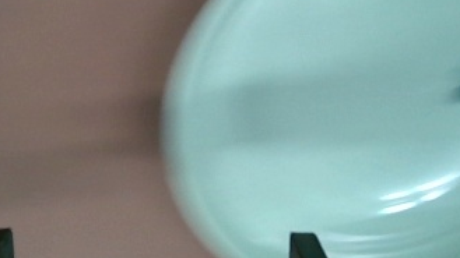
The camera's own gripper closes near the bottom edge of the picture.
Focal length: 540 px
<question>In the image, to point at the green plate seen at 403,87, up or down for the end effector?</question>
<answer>up</answer>
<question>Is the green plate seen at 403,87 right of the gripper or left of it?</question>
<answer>right</answer>
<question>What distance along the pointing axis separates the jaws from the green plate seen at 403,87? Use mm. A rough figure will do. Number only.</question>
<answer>84</answer>
